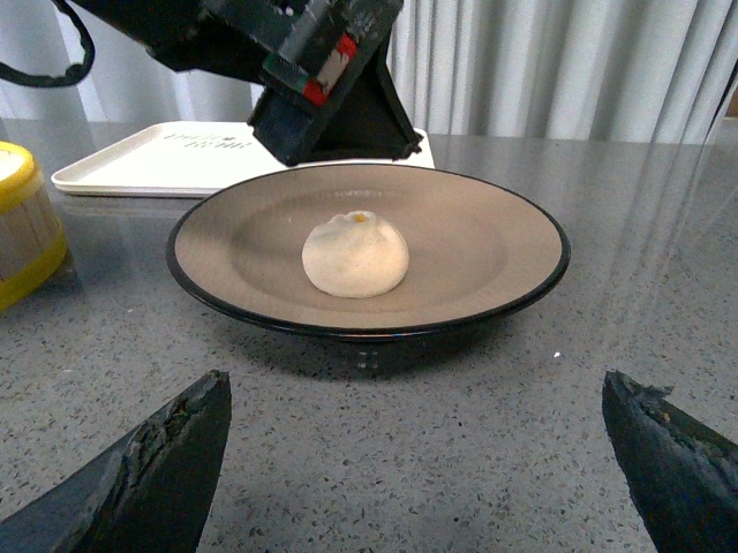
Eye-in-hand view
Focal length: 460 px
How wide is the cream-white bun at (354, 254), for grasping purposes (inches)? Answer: 2.2 in wide.
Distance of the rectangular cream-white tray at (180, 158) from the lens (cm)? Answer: It's 54.9 cm away.
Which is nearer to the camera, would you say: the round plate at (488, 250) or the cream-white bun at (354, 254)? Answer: Going with the cream-white bun.
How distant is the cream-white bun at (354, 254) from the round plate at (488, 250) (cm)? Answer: The distance is about 9.3 cm.
